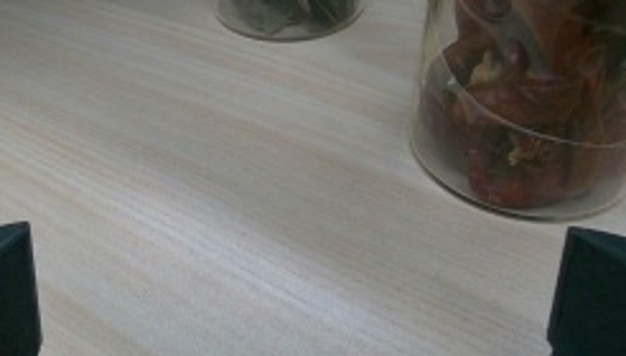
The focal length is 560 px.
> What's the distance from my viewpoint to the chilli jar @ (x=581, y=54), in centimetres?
12.6
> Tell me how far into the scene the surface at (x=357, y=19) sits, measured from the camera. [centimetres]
23.3
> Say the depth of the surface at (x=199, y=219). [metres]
0.157
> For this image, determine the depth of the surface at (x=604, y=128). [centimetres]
13.9
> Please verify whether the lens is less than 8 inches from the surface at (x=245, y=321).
yes
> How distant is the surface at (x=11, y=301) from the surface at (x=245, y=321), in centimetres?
7.0
